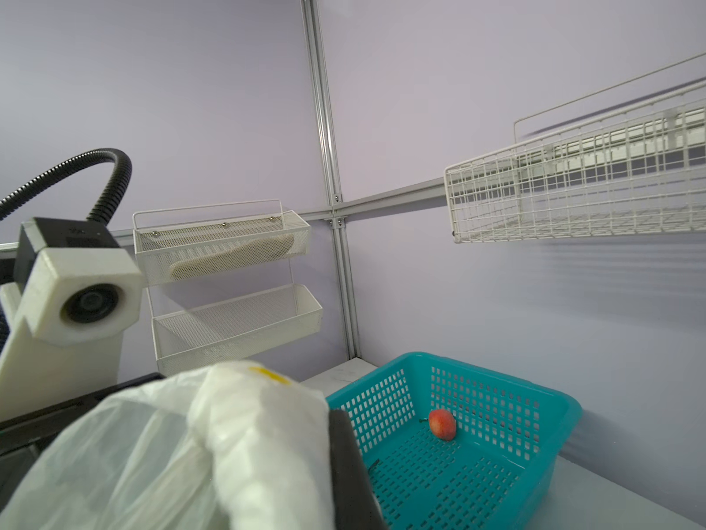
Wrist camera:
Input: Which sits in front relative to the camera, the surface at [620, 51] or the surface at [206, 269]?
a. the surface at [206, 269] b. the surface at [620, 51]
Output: b
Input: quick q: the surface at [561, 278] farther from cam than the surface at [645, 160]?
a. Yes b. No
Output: a
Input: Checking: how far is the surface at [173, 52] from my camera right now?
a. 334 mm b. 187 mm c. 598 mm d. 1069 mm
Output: c
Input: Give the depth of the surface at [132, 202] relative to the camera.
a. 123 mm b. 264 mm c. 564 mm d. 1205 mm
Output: c
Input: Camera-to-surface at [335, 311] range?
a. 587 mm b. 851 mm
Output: b
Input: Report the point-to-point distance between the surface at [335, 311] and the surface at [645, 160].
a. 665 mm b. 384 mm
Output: a
